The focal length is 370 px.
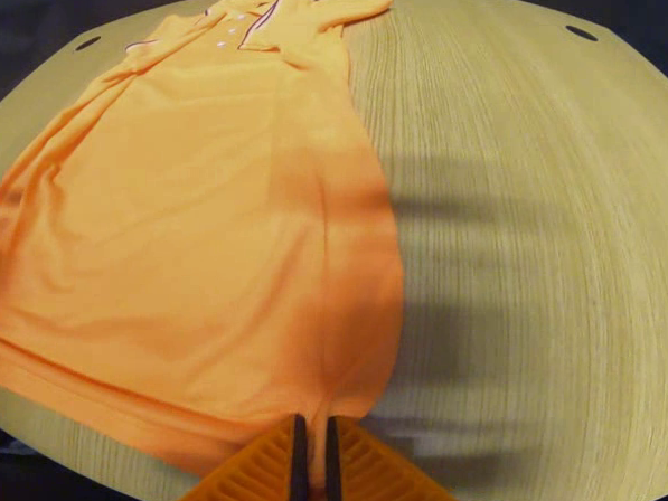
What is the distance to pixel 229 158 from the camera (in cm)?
19.5

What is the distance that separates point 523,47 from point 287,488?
0.432m

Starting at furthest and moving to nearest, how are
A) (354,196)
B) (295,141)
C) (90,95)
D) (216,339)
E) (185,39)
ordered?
1. (185,39)
2. (90,95)
3. (295,141)
4. (354,196)
5. (216,339)

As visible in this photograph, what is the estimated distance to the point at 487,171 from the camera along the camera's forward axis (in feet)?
0.594

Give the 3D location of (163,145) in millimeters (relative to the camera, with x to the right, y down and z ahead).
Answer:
(-108, -79, 206)

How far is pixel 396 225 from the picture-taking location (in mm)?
165

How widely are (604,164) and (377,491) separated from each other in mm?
246

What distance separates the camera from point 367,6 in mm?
327

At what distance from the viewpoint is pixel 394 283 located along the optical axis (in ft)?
0.492

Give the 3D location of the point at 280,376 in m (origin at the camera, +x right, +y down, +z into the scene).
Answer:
(-0.021, 0.056, 0.133)

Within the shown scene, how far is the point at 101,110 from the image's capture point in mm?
238

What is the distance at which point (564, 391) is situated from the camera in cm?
11.9

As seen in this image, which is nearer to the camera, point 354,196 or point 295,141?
point 354,196

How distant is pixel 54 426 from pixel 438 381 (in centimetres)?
19.0

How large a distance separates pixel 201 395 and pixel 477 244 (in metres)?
0.142

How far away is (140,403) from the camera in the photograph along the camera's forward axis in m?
0.126

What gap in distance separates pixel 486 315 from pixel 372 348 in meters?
0.051

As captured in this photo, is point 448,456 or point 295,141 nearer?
point 448,456

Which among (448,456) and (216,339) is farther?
(216,339)

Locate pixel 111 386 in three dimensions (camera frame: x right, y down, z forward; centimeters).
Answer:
(-10.0, 6.8, 12.9)

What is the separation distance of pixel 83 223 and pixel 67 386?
0.358 ft

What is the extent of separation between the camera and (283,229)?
0.164 metres

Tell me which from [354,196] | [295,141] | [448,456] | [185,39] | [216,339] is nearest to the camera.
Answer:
[448,456]
